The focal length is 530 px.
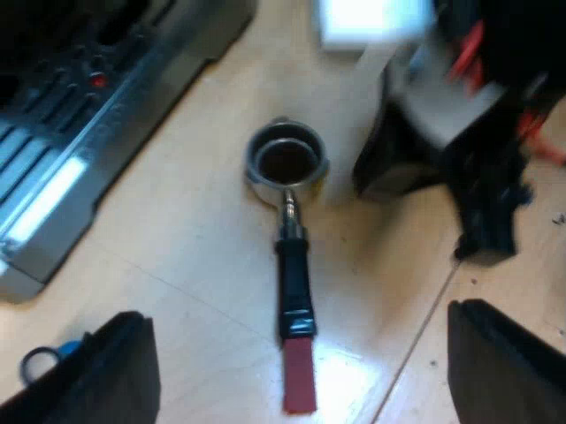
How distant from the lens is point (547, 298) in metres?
0.394

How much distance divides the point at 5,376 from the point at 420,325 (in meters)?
0.289

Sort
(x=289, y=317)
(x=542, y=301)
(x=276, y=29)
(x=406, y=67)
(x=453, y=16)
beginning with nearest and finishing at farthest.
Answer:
(x=453, y=16)
(x=406, y=67)
(x=289, y=317)
(x=542, y=301)
(x=276, y=29)

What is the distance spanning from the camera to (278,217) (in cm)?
40.8

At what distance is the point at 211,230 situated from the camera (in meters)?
0.406

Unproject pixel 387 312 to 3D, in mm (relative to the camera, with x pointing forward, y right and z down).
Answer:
(388, 71, 63)

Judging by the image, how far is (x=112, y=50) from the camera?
39.4 cm

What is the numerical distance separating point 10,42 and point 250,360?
11.36 inches

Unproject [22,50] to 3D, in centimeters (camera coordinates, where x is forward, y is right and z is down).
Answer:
(39.1, -19.4, -12.7)

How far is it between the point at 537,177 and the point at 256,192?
223 mm

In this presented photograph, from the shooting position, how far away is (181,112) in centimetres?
44.0

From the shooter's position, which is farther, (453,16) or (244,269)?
(244,269)

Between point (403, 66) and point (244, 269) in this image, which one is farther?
point (244, 269)

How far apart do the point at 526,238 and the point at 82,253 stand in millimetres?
333

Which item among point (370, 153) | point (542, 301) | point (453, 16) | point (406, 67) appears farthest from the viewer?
point (542, 301)

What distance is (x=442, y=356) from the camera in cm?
37.8

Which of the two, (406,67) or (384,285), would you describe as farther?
(384,285)

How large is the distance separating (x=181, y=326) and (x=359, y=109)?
0.737 ft

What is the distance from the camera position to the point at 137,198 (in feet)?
1.358

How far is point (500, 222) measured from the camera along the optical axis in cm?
23.5

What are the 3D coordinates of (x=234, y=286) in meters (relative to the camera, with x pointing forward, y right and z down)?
(0.392, -0.040, 0.045)

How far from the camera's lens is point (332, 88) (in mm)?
453

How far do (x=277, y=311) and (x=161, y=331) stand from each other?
0.083 metres
